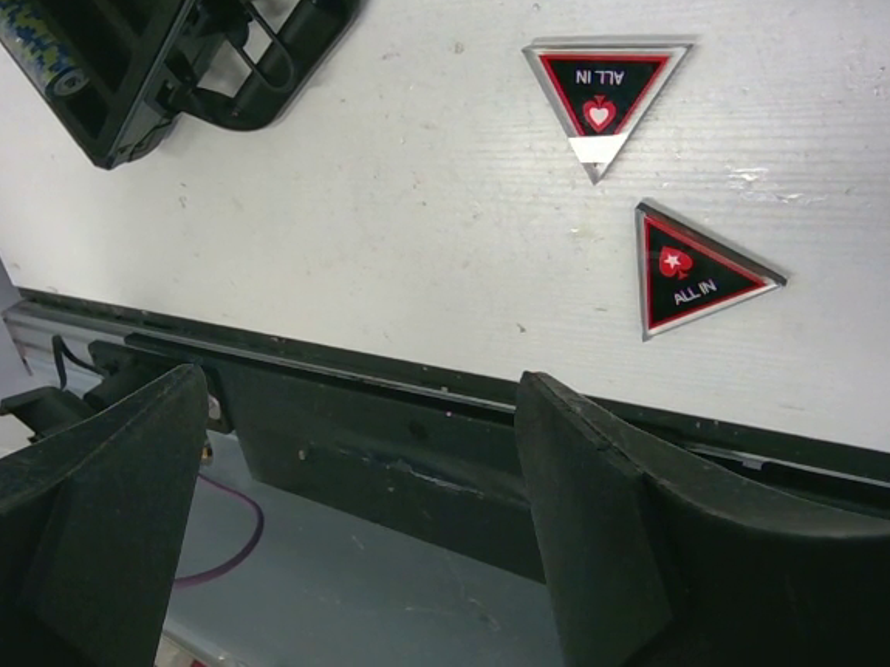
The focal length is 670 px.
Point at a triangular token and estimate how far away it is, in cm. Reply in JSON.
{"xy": [602, 78], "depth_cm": 29.1}
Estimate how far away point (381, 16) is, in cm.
34.7
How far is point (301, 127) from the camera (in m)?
0.413
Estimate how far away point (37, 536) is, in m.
0.073
